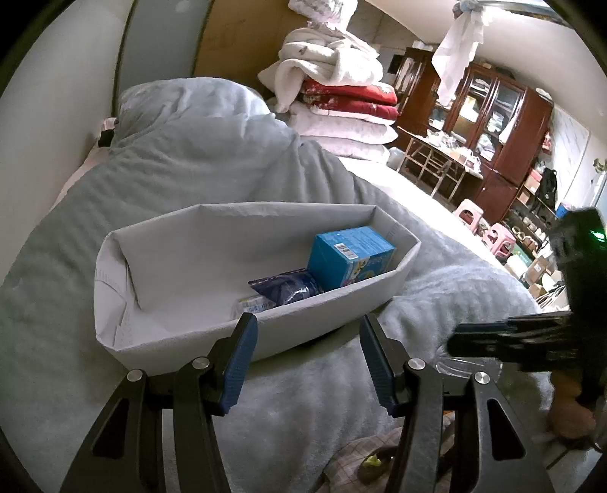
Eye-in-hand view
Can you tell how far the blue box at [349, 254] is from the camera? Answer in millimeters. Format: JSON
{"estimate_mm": 263}

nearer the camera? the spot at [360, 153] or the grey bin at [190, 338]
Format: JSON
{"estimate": "grey bin at [190, 338]"}

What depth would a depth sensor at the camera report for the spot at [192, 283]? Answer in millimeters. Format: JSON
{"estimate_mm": 237}

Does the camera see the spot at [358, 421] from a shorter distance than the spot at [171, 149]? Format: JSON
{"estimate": true}

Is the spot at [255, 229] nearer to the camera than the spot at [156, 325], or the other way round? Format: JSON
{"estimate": "spot at [156, 325]"}

